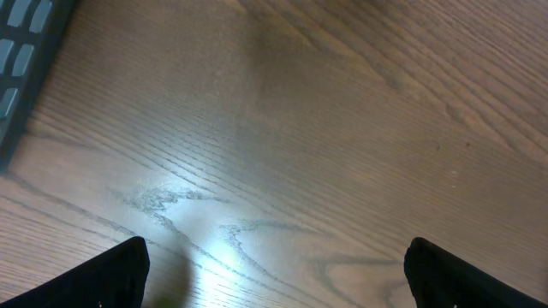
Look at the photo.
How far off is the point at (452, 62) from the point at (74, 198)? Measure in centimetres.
43.1 cm
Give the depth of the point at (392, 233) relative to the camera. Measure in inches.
13.2 in
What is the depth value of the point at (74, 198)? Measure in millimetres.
286 mm
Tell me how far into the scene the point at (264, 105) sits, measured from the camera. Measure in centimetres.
29.1 cm
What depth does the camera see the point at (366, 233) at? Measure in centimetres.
33.2 cm
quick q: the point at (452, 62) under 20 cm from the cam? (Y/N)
N
